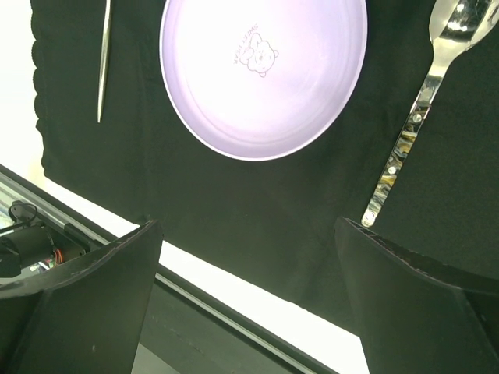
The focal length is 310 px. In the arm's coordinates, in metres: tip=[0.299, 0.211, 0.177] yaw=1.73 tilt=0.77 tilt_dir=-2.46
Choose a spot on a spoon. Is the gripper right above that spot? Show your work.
Spoon: pixel (460, 22)
Where the gripper would land: (323, 173)
Offset right in the image ≈ 0.094 m
Offset up in the image ≈ 0.117 m
Image right, in the arm's axes = (cos(yaw), sin(yaw)) = (cos(1.73), sin(1.73)) = (-0.159, 0.987)
Image up, in the arm's axes = (-sin(yaw), cos(yaw)) = (-0.987, -0.159)
Move = offset right × image right + offset up × image up = 0.094 × (-0.159, 0.987) + 0.117 × (-0.987, -0.159) = (-0.130, 0.074) m
Goal = tip + move = (0.299, 0.211) + (-0.130, 0.074) = (0.169, 0.285) m
Length of the move = √((-0.130)² + 0.074²) = 0.150 m
Lined up (within 0.02 m)? 0.150 ≥ 0.02, so no
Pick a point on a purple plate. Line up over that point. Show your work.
Purple plate: pixel (260, 73)
Where the gripper would land: (323, 173)
Offset right in the image ≈ -0.063 m
Offset up in the image ≈ 0.094 m
Image right, in the arm's axes = (cos(yaw), sin(yaw)) = (cos(1.73), sin(1.73)) = (-0.159, 0.987)
Image up, in the arm's axes = (-sin(yaw), cos(yaw)) = (-0.987, -0.159)
Move = offset right × image right + offset up × image up = -0.063 × (-0.159, 0.987) + 0.094 × (-0.987, -0.159) = (-0.083, -0.077) m
Goal = tip + move = (0.299, 0.211) + (-0.083, -0.077) = (0.216, 0.134) m
Length of the move = √((-0.083)² + (-0.077)²) = 0.113 m
Lined up before moving (within 0.02 m)? 0.113 ≥ 0.02, so no
